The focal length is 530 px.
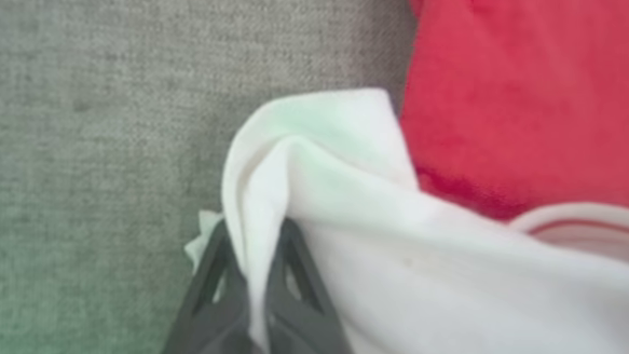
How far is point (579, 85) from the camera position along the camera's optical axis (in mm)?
138

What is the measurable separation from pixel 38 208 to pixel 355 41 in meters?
0.07

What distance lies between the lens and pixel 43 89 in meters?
0.08

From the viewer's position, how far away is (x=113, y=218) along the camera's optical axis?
0.09 m

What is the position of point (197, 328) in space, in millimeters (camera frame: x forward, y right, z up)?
(72, -16, -21)

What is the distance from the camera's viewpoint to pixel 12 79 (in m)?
0.08

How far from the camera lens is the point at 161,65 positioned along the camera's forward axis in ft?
0.30

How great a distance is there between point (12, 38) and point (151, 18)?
0.02m

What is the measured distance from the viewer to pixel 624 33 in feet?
0.49

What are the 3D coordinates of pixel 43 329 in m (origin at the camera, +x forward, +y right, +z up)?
(0.081, -0.043, -0.024)

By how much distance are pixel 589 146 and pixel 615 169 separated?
0.01m

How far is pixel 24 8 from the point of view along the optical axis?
8.4 cm

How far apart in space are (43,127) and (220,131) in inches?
1.17

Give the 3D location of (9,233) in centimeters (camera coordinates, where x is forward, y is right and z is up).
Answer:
(8.0, -4.8, -0.9)

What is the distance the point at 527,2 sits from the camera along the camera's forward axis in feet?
0.43

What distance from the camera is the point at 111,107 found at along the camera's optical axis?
87mm
